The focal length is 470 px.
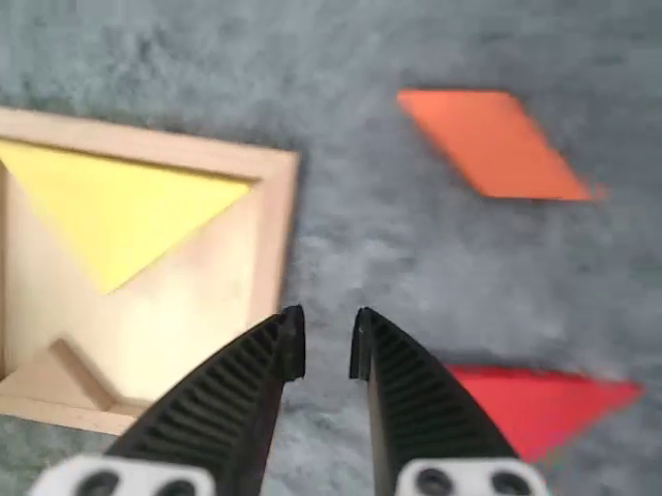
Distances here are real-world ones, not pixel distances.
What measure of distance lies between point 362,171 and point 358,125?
16 millimetres

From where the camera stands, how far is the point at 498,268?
17.6 cm

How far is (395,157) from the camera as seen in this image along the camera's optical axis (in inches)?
6.72

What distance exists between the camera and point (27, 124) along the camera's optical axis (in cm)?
17.4

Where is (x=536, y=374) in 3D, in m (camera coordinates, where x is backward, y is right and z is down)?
(-0.181, 0.080, 0.051)

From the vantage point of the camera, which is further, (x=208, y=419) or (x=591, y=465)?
(x=591, y=465)

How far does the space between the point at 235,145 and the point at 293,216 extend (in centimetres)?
3.4

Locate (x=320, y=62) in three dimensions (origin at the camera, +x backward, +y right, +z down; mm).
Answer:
(-166, -2, -64)

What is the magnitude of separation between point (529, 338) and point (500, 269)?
0.098ft

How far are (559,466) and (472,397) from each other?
131 mm

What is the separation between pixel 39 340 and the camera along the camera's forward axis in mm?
198

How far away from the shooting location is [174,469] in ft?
0.240

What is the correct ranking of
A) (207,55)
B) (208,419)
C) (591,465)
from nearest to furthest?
(208,419) < (207,55) < (591,465)

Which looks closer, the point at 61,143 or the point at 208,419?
the point at 208,419

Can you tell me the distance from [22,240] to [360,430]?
15.7 centimetres

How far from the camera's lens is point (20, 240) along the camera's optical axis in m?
0.189

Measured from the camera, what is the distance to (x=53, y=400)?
0.194 m

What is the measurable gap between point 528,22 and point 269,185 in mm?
103

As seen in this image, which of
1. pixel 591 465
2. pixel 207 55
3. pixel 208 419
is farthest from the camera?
pixel 591 465

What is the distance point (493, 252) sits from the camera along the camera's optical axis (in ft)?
0.573

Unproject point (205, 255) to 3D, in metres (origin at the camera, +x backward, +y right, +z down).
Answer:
(-0.182, -0.047, 0.005)

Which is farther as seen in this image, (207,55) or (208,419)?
(207,55)

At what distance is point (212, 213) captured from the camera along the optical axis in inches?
6.74
